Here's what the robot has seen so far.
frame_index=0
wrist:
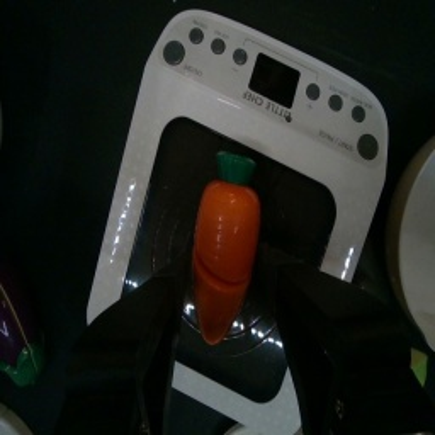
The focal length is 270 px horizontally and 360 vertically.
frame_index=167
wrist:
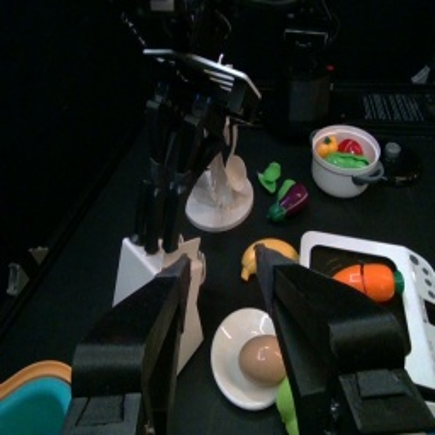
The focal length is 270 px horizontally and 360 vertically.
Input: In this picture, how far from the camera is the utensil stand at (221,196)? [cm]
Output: about 48.6 cm
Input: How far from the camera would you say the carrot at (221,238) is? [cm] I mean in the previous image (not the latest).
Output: about 14.7 cm
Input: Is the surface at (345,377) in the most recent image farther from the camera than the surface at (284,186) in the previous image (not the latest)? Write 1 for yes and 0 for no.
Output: 0
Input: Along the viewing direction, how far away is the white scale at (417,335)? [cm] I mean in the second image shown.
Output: about 31.3 cm
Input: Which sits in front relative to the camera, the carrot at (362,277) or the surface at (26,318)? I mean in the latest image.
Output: the carrot at (362,277)
